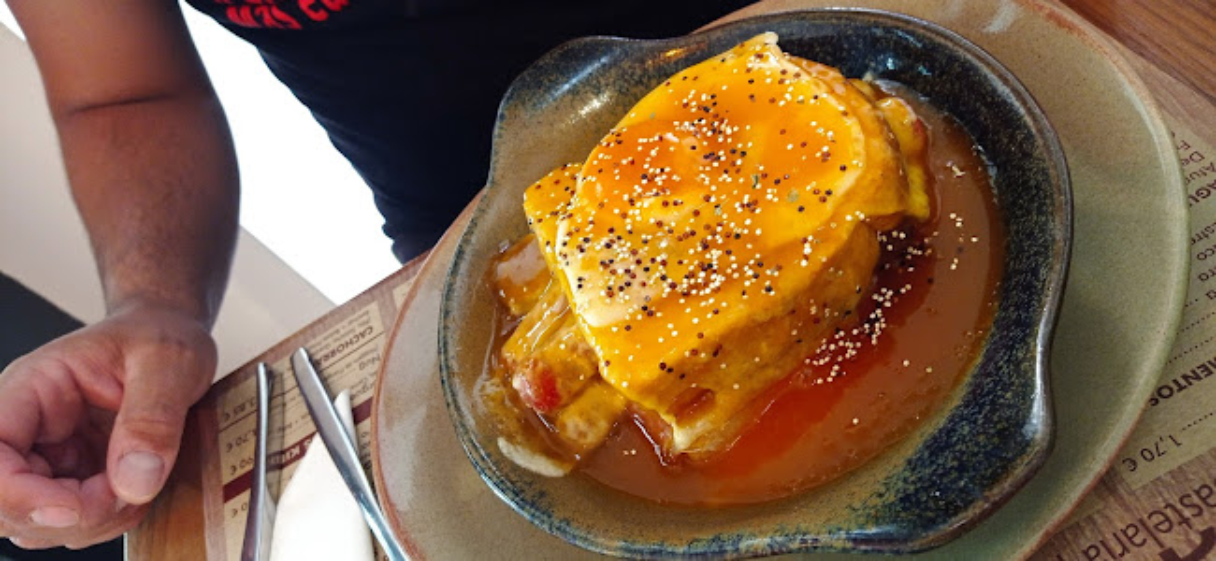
Camera distance of the spot at pixel (564, 438)? 35 cm
What depth would a depth sensor at the camera report for the spot at pixel (620, 455)? 35 cm
The francesinha sandwich — depth? 32 cm
Tell me how far into the scene the spot at pixel (625, 230) sits, measured from the camera. 34 cm
The spot at pixel (897, 73) is how far from the camera? 36 cm
Q: distance between the francesinha sandwich at (708, 247) and the spot at pixel (564, 438)? 7 cm
